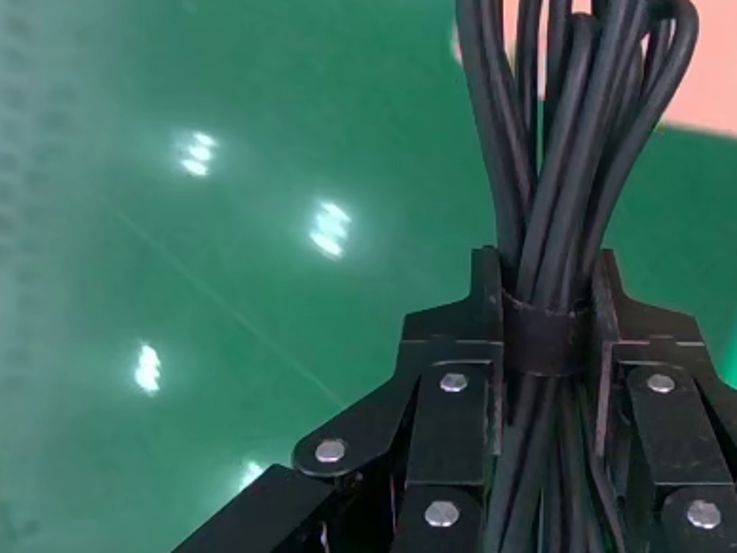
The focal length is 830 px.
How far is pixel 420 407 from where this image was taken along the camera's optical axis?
0.116 m

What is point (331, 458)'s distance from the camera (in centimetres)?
10.9

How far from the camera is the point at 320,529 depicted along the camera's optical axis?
10.2 centimetres

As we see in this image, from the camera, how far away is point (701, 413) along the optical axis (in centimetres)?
11.0

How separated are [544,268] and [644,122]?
32 millimetres

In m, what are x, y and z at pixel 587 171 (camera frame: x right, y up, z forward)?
(0.038, 0.018, 0.140)

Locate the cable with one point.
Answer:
(572, 46)

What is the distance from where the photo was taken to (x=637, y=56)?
13.8 centimetres

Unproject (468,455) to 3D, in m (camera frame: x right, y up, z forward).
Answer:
(0.013, -0.023, 0.104)

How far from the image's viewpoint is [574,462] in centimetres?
14.8

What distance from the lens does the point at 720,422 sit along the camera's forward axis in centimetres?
10.9

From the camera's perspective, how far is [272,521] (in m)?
0.098
